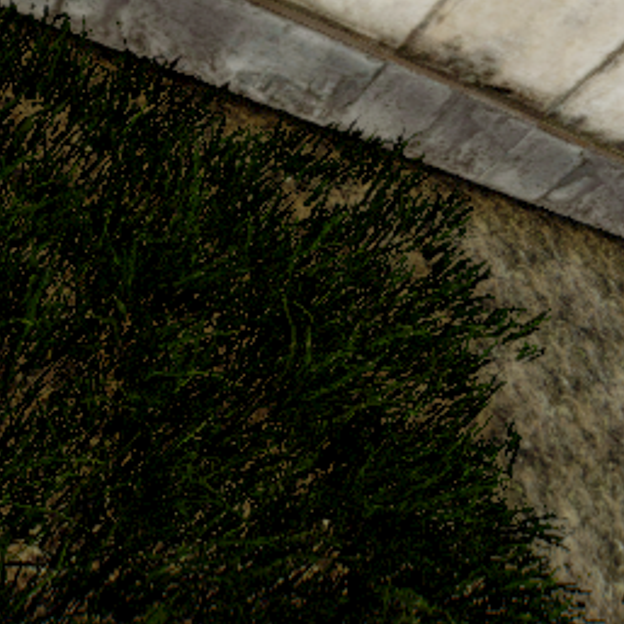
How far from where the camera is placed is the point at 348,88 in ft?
15.1

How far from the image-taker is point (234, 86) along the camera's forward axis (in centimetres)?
448

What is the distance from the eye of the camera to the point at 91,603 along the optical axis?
292cm

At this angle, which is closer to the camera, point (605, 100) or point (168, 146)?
point (168, 146)

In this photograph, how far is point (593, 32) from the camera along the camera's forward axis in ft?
14.6

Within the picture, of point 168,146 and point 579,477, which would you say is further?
point 579,477

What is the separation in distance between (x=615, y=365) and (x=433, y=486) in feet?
8.43

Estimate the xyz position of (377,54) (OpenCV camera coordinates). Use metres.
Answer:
(0.39, -1.53, 4.39)

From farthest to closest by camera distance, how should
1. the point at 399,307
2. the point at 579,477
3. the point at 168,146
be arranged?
1. the point at 579,477
2. the point at 399,307
3. the point at 168,146

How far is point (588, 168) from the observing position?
5529mm

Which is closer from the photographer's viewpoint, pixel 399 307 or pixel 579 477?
pixel 399 307

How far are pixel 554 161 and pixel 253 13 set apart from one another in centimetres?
253

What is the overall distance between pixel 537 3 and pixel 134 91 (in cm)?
237

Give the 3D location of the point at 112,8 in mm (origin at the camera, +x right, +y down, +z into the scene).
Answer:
(-1063, -1625, 3915)

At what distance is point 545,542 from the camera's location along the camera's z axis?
14.4 feet

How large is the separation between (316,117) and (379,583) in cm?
269

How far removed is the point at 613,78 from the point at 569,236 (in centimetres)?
167

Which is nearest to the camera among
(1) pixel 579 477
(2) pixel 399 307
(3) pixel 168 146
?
(3) pixel 168 146

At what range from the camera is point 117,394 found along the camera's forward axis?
10.4 ft

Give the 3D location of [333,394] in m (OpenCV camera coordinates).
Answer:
(0.10, 0.33, 3.54)

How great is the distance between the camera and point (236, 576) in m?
2.98

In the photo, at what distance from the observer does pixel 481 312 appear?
4699mm

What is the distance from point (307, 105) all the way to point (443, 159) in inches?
44.3
